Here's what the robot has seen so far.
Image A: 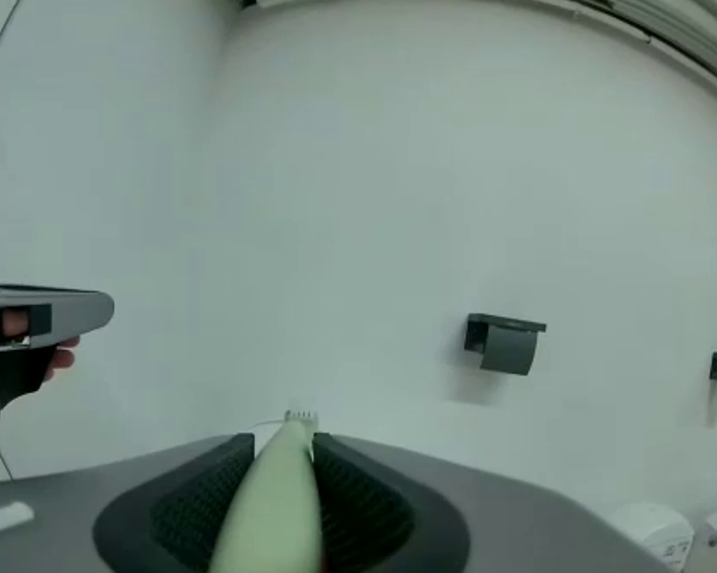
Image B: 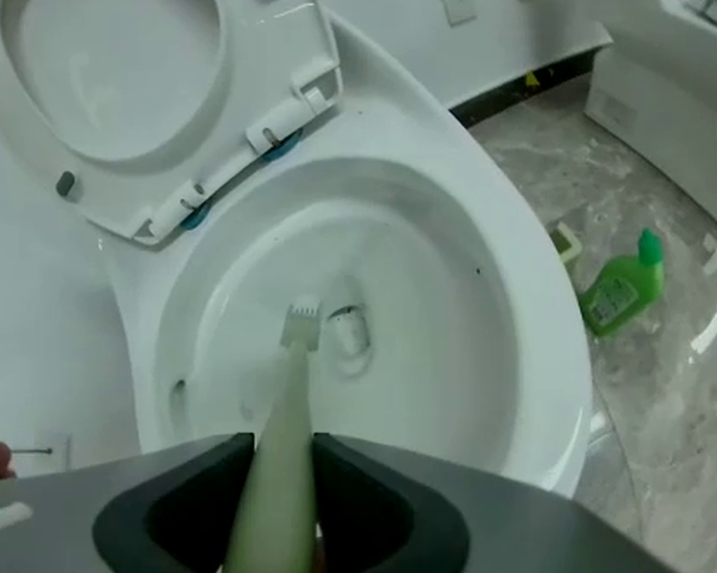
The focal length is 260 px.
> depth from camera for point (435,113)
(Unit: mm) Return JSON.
{"estimate_mm": 194}
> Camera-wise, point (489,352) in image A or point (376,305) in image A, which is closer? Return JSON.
{"estimate": "point (489,352) in image A"}
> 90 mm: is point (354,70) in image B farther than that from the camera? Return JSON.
{"estimate": true}
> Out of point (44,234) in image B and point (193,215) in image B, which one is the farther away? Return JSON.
{"estimate": "point (44,234) in image B"}
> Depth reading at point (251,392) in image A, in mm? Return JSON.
{"estimate_mm": 739}
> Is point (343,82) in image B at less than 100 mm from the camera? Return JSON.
{"estimate": false}
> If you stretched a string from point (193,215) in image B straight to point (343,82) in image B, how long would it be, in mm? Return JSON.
{"estimate_mm": 228}
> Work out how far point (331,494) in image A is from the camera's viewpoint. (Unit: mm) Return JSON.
{"estimate_mm": 84}
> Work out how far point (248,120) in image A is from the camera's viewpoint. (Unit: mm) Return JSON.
{"estimate_mm": 870}
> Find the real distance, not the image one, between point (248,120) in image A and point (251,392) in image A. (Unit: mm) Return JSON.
{"estimate_mm": 1010}
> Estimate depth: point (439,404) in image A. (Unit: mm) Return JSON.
{"estimate_mm": 691}
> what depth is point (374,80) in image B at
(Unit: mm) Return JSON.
{"estimate_mm": 223}
